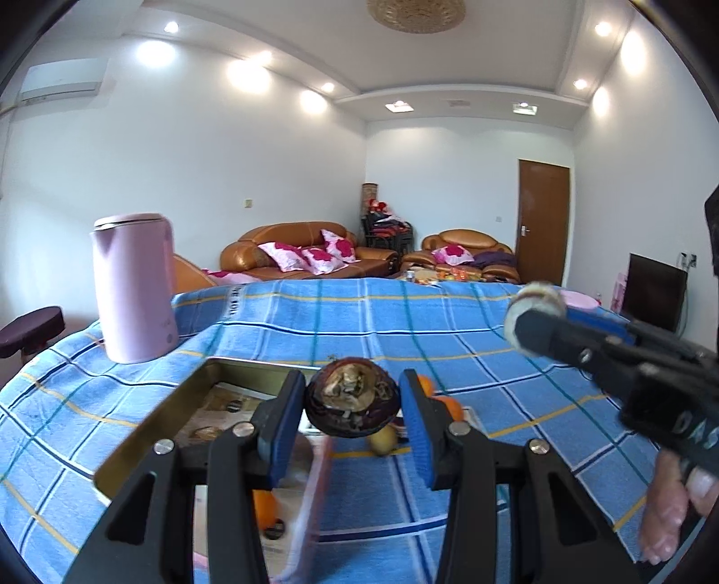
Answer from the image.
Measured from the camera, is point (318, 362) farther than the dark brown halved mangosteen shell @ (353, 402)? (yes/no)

Yes.

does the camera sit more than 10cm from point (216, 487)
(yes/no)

No.

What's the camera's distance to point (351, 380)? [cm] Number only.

11.0

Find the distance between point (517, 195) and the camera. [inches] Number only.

134.5

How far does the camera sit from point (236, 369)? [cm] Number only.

27.4

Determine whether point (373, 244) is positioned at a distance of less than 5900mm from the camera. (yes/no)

Yes.

